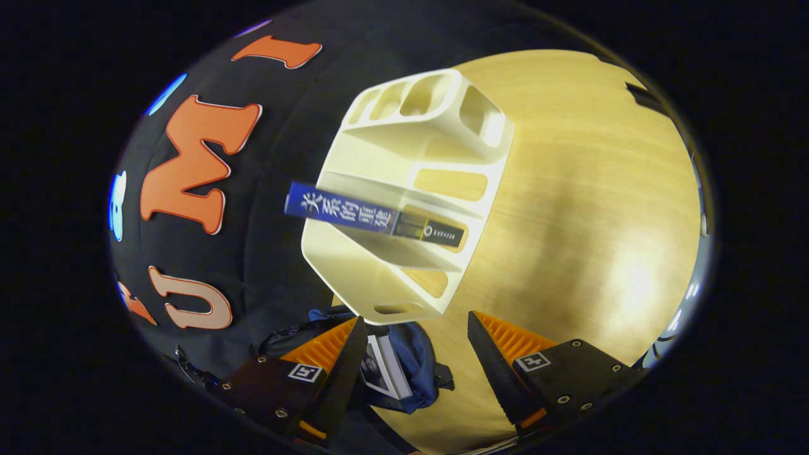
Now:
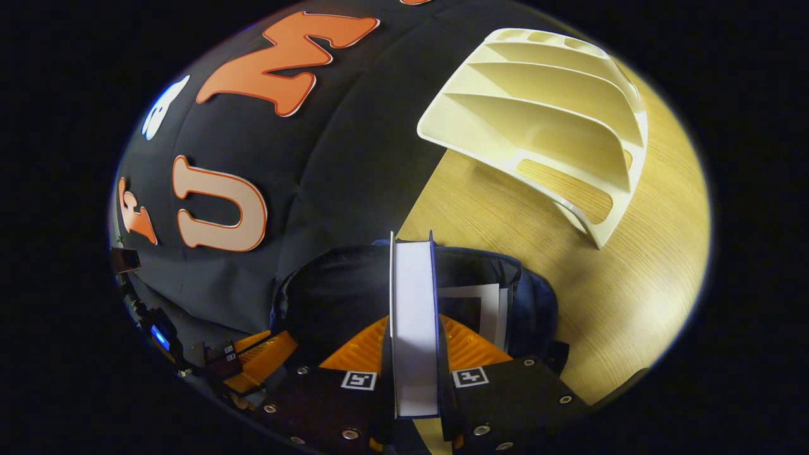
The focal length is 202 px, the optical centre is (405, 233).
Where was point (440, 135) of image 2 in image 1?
[315, 247]
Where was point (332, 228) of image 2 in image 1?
[279, 306]
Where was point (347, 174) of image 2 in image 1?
[275, 266]
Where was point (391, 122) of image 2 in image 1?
[294, 217]
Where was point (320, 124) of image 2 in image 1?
[242, 233]
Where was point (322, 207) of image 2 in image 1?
[266, 293]
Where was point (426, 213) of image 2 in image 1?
hidden
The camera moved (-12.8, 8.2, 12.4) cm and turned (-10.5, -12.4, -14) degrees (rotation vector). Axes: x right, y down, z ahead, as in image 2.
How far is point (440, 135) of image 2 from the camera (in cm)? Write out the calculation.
Match in image 1: (315, 247)
Lens distortion: too large to triangulate
Depth by eye ≈ 24.3 cm
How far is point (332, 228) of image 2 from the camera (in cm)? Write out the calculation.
Match in image 1: (279, 306)
Lens distortion: too large to triangulate
Depth by eye ≈ 50.6 cm
